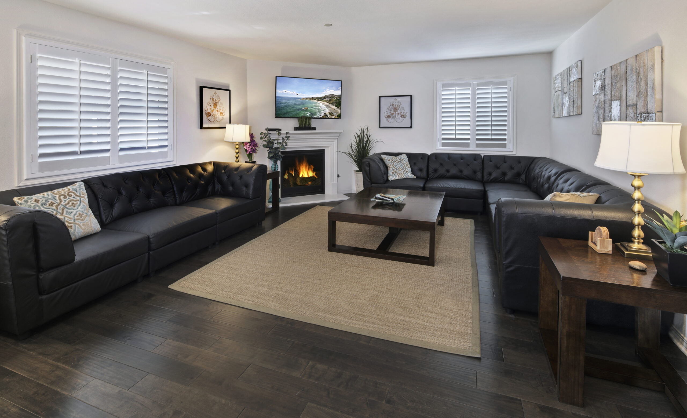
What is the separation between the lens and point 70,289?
2.53 metres

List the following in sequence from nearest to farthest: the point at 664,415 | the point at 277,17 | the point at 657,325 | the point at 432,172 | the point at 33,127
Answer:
the point at 664,415
the point at 657,325
the point at 33,127
the point at 277,17
the point at 432,172

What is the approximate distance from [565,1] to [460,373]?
358 cm

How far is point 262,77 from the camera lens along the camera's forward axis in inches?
255

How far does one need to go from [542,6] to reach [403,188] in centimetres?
299

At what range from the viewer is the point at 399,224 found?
357cm

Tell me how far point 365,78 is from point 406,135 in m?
1.35

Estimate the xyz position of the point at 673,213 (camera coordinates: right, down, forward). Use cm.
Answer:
(183, 2, 205)

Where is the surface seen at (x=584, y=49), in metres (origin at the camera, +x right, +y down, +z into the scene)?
(2.75, -1.82, 4.22)

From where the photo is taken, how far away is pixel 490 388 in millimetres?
1859

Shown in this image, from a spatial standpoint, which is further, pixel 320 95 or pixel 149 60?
pixel 320 95

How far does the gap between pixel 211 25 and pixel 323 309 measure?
11.4ft

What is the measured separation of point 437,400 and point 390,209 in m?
2.38

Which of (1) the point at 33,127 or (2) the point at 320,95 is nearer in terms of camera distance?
(1) the point at 33,127

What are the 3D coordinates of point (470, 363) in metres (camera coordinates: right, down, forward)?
(0.71, 0.86, 2.07)

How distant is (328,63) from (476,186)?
11.2 feet

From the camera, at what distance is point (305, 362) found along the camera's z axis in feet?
6.81

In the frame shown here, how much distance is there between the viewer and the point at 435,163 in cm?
655

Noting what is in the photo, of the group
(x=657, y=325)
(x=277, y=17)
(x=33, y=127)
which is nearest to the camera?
(x=657, y=325)

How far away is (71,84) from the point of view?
358 cm

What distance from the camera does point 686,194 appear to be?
223cm

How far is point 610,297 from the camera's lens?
5.42 feet

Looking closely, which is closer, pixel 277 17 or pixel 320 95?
pixel 277 17
